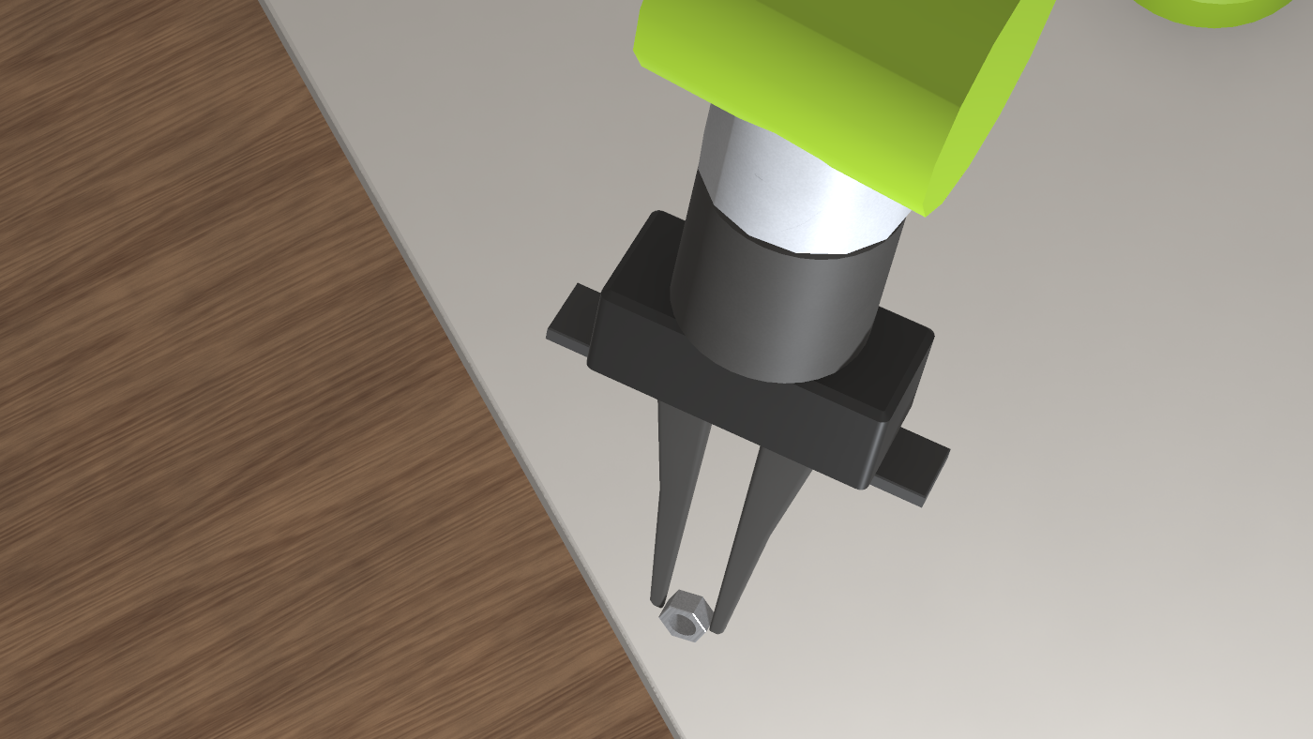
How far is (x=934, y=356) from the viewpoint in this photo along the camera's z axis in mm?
1553

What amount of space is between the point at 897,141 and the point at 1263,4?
71.6 cm

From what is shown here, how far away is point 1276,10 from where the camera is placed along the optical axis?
1603 millimetres

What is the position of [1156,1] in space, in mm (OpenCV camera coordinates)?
(238, -175, 1591)

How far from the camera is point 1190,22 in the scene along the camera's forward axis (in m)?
1.599

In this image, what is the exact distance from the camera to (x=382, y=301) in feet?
7.297

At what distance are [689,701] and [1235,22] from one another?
1.377 feet

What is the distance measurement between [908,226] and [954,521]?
146 millimetres

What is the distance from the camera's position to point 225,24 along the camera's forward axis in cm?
229.1

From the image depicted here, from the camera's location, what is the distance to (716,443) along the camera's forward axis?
5.056ft

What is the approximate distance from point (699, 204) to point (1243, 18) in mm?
661

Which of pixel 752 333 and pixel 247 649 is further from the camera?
pixel 247 649

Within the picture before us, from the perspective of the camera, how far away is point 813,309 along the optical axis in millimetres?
1002

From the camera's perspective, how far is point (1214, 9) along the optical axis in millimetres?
1582

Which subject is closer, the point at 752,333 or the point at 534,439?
the point at 752,333

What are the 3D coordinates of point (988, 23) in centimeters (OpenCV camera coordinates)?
(8.9, -9.3, 90.0)

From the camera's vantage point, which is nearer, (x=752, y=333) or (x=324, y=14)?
(x=752, y=333)

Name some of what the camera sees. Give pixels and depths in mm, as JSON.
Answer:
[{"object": "nut", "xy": [686, 615], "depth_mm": 1172}]
